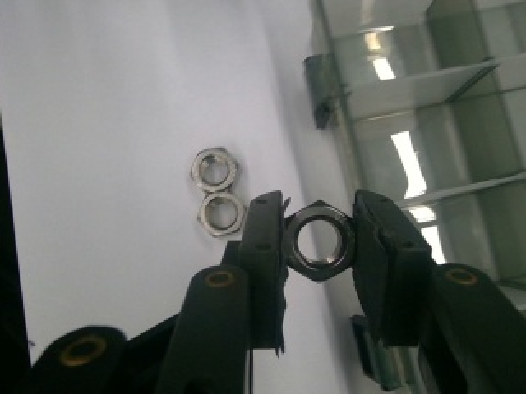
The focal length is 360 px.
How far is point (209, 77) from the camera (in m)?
0.187
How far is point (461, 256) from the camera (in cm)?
17.9
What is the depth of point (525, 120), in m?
0.187
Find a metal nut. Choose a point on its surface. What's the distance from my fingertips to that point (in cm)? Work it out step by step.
Where the fingertips would meet: at (315, 217), depth ≈ 11.2 cm
Metal nut: at (216, 155), depth ≈ 17.2 cm
Ahead = object depth − fingertip depth = 17.2 − 11.2 = 6.0 cm
Right of the fingertips ≈ -4.3 cm
Down from the fingertips ≈ -2.7 cm
Total distance = √(ahead² + right² + down²) = √(6.0² + (-4.3)² + (-2.7)²) = 7.9 cm
